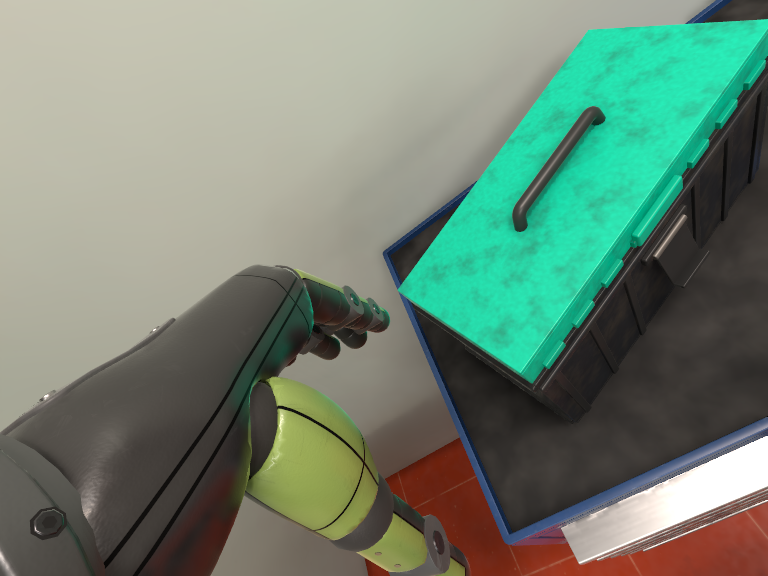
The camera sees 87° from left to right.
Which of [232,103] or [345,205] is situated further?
[345,205]

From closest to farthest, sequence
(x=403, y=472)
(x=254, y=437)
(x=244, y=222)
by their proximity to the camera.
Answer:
(x=254, y=437) → (x=244, y=222) → (x=403, y=472)

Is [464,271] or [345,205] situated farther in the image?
[345,205]

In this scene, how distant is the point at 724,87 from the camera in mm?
310

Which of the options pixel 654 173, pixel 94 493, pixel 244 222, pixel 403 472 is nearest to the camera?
pixel 94 493

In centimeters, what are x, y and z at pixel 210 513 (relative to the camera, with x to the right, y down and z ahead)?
(-3.1, 4.0, 7.1)

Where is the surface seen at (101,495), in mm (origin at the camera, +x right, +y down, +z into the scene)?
(-42, 31, 60)

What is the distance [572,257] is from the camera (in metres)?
0.319

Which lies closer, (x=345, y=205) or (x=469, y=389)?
(x=469, y=389)

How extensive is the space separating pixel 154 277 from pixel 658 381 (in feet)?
2.192

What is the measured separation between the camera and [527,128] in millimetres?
408

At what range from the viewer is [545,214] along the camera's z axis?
351 millimetres

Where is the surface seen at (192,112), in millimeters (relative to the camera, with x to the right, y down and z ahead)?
(-222, -204, 469)

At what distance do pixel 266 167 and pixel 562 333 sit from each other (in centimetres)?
42.1

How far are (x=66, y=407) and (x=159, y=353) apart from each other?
0.019 metres

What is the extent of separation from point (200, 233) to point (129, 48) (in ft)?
0.785

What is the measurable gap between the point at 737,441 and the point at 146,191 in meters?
0.681

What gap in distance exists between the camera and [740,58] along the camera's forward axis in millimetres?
313

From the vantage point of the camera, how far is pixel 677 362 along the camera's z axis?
401mm

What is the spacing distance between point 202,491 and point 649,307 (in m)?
0.453

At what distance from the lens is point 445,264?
390 millimetres

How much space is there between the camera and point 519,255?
348 mm

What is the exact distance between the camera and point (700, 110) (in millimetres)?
313
